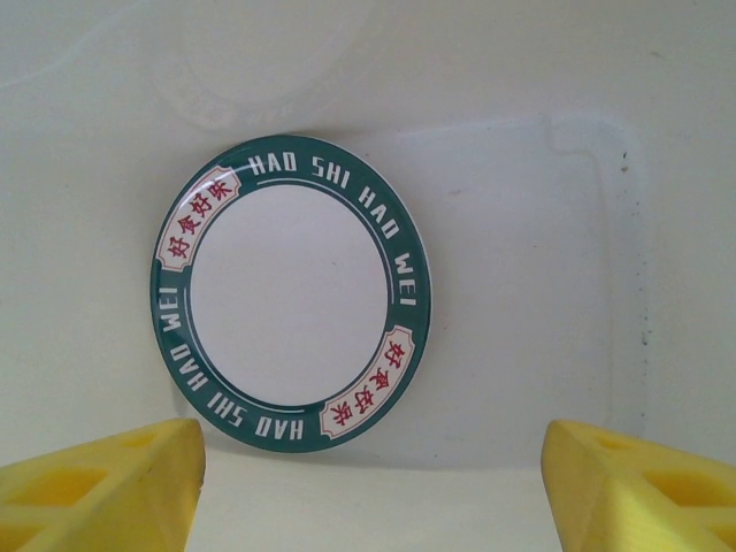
1. Need to know if pixel [105, 101] is further from the camera than pixel [408, 338].
A. Yes B. No
A.
2. Guess how far pixel [554, 334] is from the lens.
A. 45.0 cm B. 23.1 cm
B.
3. Which is the more faraway one, pixel [654, 86] or pixel [36, 258]?
A. pixel [36, 258] B. pixel [654, 86]
A.
4. Could you estimate how far pixel [432, 83] is from the camera?
A. 24.8 cm B. 38.6 cm C. 93.4 cm D. 60.0 cm
A.
5. depth of pixel [585, 147]
A. 22.5 cm B. 10.5 cm
A.
6. Length of the straight line joining pixel [554, 334] and pixel [408, 338]?
A. 3.0 cm B. 4.7 cm C. 12.0 cm D. 7.5 cm
D.
7. What distance is there between pixel [105, 101] and pixel [585, 147]?
A. 96.7 cm B. 56.9 cm C. 164.2 cm D. 33.5 cm
D.
